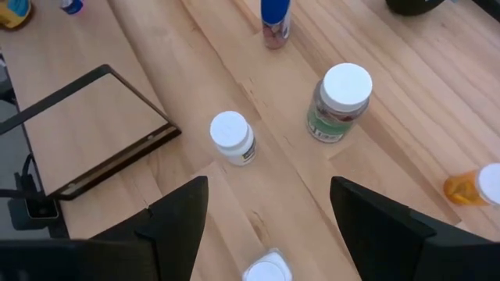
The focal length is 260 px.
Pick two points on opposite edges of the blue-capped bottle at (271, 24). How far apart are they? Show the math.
Real size: about 4.0 cm
Edges: (262, 24), (289, 24)
Apparent size = 289 - 262 = 27 px
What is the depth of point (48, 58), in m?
0.419
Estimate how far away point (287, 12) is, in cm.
35.6
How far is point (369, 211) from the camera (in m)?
0.078
